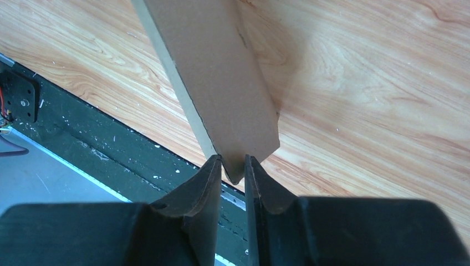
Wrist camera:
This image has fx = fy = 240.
From fingertips to the brown cardboard box at (194, 29), what's the distance? [m]

about 0.080 m

